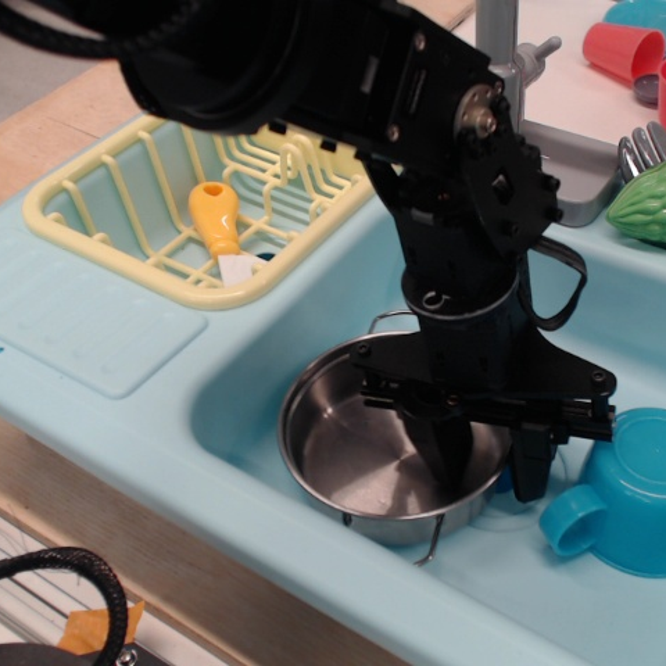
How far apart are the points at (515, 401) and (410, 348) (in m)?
0.045
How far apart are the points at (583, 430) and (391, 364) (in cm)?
7.7
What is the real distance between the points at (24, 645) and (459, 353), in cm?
16.8
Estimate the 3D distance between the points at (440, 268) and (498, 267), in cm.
2.0
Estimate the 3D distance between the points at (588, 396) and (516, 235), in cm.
7.0
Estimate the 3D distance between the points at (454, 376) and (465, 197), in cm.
7.5
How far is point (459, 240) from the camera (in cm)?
25.5
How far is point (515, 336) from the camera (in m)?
0.309
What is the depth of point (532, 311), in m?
0.330
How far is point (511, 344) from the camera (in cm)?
30.4
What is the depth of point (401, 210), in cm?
26.2
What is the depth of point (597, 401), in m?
0.304
